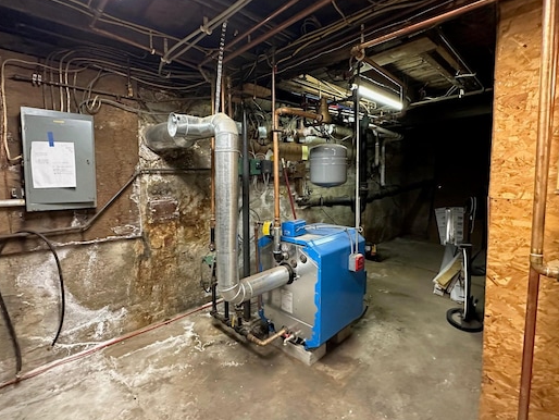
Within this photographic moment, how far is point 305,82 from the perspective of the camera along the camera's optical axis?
2.98m

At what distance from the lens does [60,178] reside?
1.97 metres

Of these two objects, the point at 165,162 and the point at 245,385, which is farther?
the point at 165,162

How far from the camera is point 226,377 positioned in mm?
2047

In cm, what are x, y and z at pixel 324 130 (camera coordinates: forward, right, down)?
(360, 58, -105)

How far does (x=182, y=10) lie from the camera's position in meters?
1.69

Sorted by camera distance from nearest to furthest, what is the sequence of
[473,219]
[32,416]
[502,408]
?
[502,408]
[32,416]
[473,219]

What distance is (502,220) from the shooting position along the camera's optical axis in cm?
132

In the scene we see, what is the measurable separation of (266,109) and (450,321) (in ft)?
10.2

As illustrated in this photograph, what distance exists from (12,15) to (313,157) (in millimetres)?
2628

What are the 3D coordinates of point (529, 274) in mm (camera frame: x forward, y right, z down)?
(1163, 1004, 258)

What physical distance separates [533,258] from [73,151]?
2743 millimetres

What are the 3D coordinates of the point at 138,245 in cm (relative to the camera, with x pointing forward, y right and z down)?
(254, -131, 32)

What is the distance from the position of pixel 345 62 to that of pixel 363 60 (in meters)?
0.70

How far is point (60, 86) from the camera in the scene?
6.61ft

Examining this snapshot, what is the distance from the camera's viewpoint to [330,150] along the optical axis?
3.06 m

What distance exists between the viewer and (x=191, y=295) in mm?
2984

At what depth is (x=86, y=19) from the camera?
176 cm

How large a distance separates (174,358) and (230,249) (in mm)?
1068

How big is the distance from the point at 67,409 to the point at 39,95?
215 centimetres

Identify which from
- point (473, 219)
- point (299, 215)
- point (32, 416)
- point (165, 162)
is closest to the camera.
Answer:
point (32, 416)

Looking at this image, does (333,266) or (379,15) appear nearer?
(379,15)
